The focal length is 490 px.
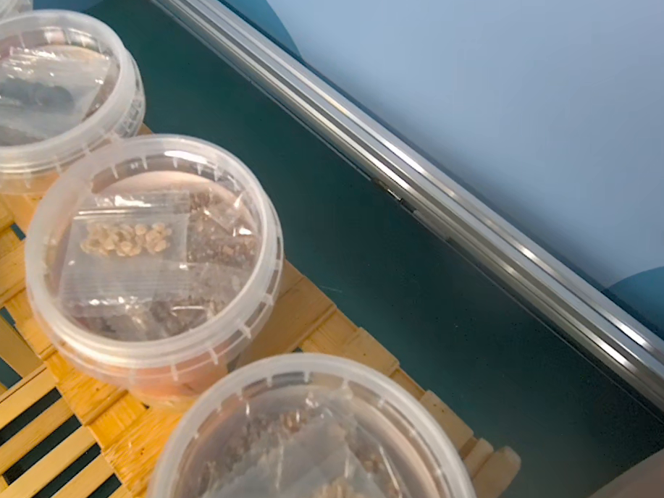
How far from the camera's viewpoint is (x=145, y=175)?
13.6 centimetres

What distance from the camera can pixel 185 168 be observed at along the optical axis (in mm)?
138

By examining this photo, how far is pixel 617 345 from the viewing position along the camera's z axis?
0.448 metres

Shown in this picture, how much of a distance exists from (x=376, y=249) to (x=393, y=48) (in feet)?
0.617

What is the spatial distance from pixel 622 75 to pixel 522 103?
0.075 meters

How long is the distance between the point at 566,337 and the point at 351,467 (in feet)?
1.457

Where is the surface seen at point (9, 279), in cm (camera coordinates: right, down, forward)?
(-13.4, 1.1, 18.1)

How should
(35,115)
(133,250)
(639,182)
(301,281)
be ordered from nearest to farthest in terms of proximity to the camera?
(133,250) → (35,115) → (301,281) → (639,182)

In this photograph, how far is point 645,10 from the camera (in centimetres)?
36.2

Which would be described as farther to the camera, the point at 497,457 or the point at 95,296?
the point at 497,457

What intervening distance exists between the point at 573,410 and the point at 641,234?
16.0 centimetres

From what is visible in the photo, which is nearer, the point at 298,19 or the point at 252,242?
the point at 252,242

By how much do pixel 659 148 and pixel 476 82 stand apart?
0.474 feet

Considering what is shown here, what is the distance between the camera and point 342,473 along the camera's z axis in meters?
0.104

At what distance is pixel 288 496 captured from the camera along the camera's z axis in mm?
99

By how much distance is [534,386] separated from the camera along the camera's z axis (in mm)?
499

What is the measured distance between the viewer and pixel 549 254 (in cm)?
47.9

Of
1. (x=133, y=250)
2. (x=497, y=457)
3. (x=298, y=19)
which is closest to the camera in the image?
(x=133, y=250)

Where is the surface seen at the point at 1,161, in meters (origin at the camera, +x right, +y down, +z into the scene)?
(-0.098, -0.025, 0.132)

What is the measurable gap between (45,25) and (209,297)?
4.65 inches

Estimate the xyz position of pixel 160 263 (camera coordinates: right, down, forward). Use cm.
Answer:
(-4.6, 0.3, 12.4)

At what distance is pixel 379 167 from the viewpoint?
53.9 cm
